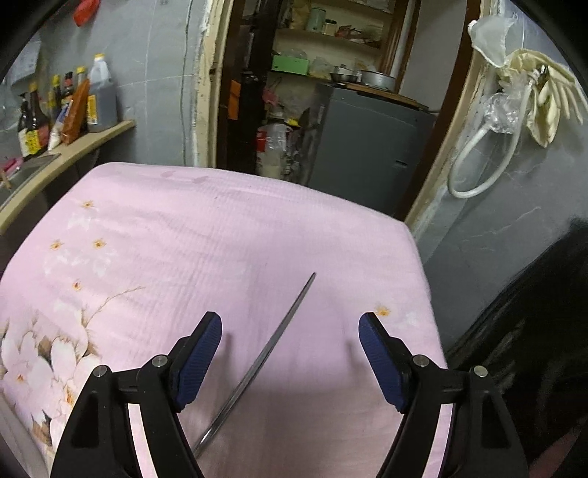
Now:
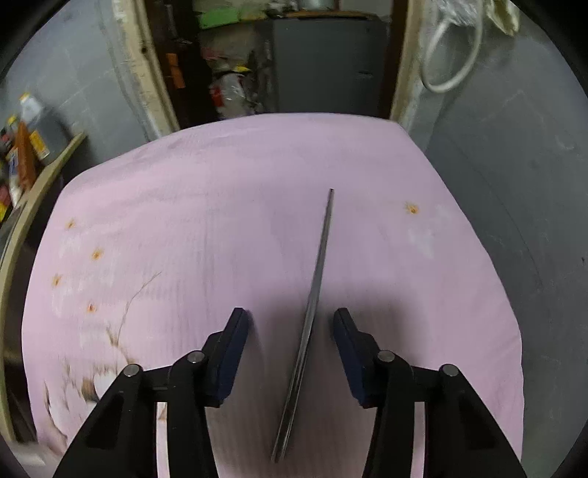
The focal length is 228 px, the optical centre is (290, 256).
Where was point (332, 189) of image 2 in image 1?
[314, 273]
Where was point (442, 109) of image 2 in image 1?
[459, 216]
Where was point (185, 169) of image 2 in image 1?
[199, 208]
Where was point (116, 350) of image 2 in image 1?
[82, 330]
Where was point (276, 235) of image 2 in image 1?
[249, 298]
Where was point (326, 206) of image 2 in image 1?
[303, 287]
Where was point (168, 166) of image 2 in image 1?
[186, 198]
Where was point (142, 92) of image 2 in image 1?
[196, 110]
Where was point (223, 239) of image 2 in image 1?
[205, 283]
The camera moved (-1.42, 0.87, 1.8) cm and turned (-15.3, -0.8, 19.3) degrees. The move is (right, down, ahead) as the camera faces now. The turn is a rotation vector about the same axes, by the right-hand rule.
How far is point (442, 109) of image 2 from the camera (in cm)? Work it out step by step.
Match in image 1: (459, 216)
Lens distortion: too large to triangulate
Estimated depth ≈ 47.5 cm
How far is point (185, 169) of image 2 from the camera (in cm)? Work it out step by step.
Match in image 1: (199, 208)
Lens distortion: too large to triangulate
Estimated depth ≈ 17.8 cm
